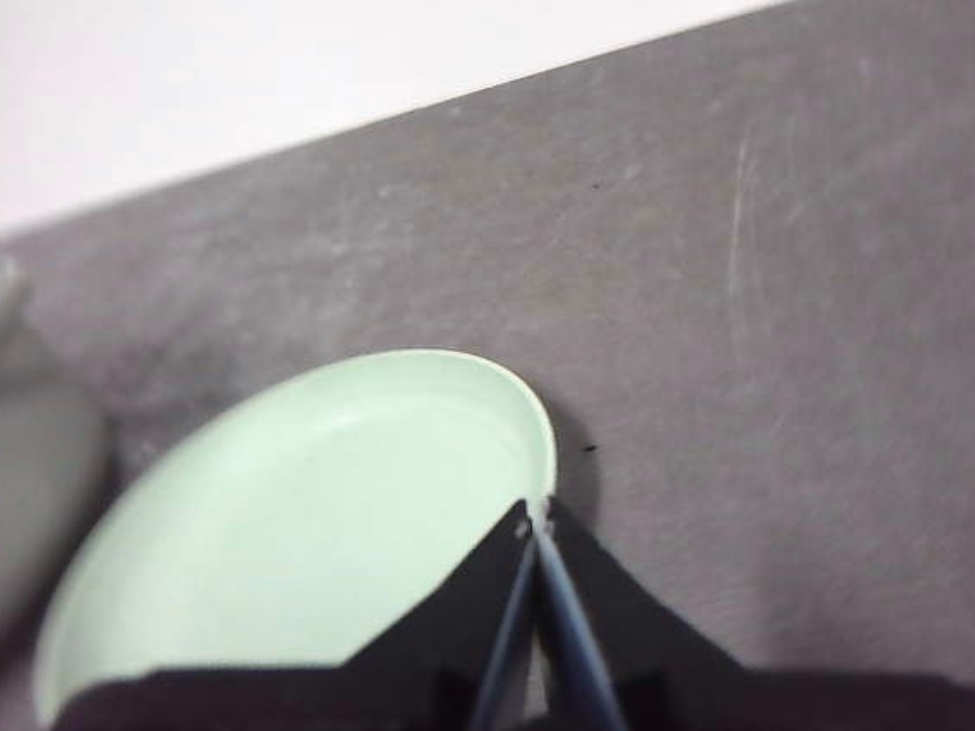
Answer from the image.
**State whether the steamer at column 18, row 457 appears left or right of the gripper.**
Left

**Determine if the end effector, advanced 0.3m along its pointing direction, would still be short of the steamer at column 18, row 457.**
No

